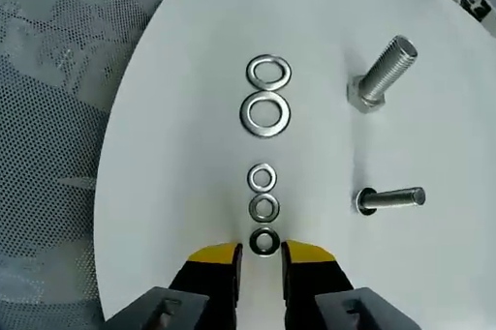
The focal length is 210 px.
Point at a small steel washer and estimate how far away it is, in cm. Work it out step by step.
Position in the image: (266, 58)
Edge pixels: (246, 72), (291, 72)
Size in the image = 291 - 246 = 45 px
True size ~ 3.5 cm
Distance = focal length * true size / size in the image = 210 * 3.5 / 45 = 16.3 cm
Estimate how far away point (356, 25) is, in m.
0.170
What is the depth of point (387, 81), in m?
0.110
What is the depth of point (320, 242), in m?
0.121
